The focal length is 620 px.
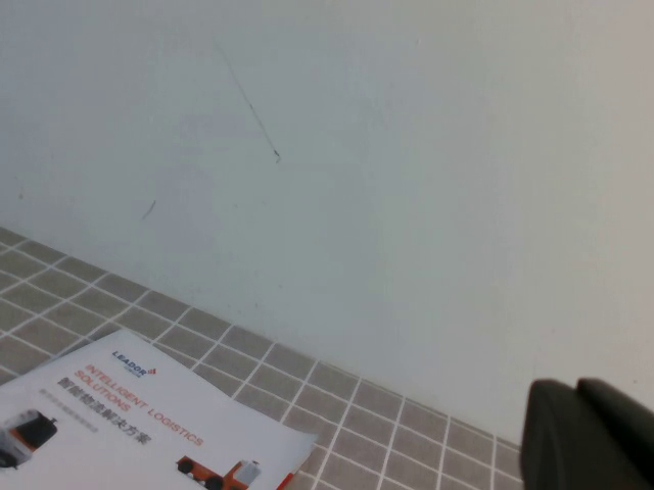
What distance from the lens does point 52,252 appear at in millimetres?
632

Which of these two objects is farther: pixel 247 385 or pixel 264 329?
pixel 264 329

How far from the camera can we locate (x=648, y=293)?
1.696 ft

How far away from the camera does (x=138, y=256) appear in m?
0.62

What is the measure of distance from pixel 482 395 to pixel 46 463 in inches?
15.13

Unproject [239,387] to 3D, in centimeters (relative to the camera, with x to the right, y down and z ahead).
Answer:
(-7.5, 11.3, 54.3)

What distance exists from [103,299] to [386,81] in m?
0.33

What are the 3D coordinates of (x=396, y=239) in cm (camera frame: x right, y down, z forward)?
(6.4, -1.7, 54.9)

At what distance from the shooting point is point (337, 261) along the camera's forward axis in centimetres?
57.3

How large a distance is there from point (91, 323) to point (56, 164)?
0.551ft

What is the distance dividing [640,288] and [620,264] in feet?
0.09

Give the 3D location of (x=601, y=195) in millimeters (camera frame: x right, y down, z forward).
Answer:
(218, -50, 493)

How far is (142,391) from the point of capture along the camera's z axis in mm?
494

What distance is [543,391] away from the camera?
11.0 cm

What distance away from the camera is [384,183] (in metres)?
0.53

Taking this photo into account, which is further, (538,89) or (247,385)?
(247,385)

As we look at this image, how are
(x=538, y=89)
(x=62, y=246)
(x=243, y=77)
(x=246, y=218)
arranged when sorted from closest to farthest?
(x=538, y=89), (x=243, y=77), (x=246, y=218), (x=62, y=246)

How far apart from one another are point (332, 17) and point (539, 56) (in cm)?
15.8

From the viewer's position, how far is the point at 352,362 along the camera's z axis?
0.62 metres

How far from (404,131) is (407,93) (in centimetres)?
3.0

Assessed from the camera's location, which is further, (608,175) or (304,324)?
(304,324)

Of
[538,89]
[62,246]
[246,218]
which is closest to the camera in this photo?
[538,89]

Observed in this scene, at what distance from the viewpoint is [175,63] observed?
1.771 feet
